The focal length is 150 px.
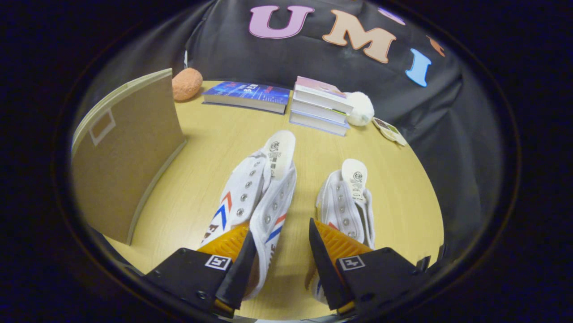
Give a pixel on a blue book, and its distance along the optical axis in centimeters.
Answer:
[246,95], 35.9 centimeters

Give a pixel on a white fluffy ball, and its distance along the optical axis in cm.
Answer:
(360, 109), 39.4 cm

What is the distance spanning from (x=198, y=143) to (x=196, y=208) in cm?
15.0

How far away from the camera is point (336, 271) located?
0.061m

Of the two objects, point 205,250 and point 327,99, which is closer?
point 205,250

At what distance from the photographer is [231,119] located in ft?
1.051

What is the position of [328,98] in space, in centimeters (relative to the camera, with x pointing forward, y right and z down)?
(32.9, 9.7, -20.2)

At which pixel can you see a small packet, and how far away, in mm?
(389, 130), 530 mm

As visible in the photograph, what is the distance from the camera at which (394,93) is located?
1.802 ft

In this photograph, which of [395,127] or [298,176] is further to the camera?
[395,127]

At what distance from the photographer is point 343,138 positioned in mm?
384

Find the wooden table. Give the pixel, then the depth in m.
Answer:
(214, 143), 0.253 m

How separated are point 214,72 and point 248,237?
89.6cm

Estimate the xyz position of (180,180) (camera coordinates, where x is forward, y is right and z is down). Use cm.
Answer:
(18.3, -17.2, 2.4)

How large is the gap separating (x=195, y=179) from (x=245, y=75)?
0.712m

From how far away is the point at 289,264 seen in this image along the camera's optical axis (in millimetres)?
146

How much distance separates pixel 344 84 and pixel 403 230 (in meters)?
0.743

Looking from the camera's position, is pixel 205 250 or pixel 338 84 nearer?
pixel 205 250

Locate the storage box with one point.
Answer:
[123, 153]

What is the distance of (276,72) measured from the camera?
1.941 ft

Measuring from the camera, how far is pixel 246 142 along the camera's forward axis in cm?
27.7

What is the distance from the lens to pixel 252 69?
1.896 ft
